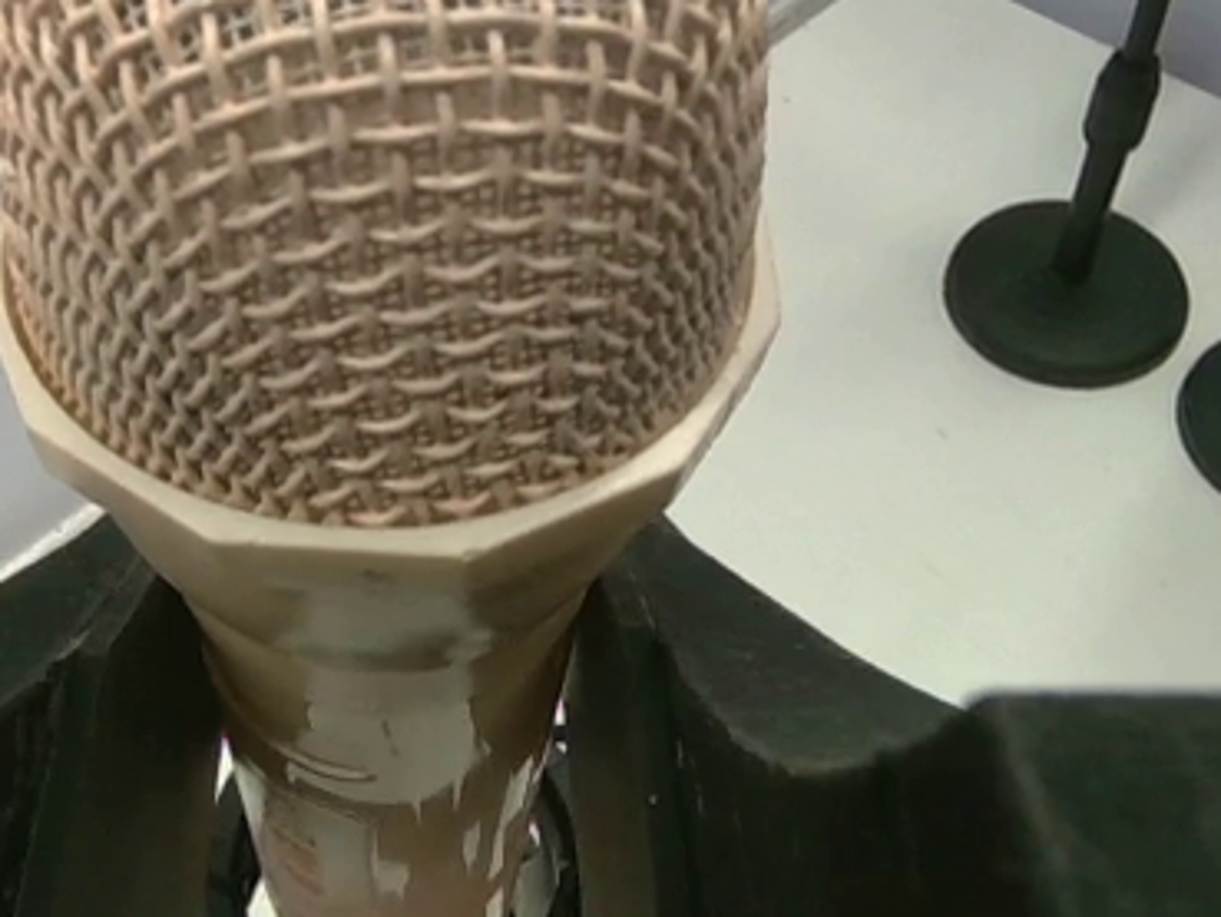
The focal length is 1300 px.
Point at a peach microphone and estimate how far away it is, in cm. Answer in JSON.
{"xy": [372, 273], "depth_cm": 6.7}
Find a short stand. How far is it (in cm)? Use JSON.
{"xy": [1063, 292], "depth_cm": 61.6}
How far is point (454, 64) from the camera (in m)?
0.063
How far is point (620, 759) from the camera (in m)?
0.076
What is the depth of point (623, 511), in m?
0.081
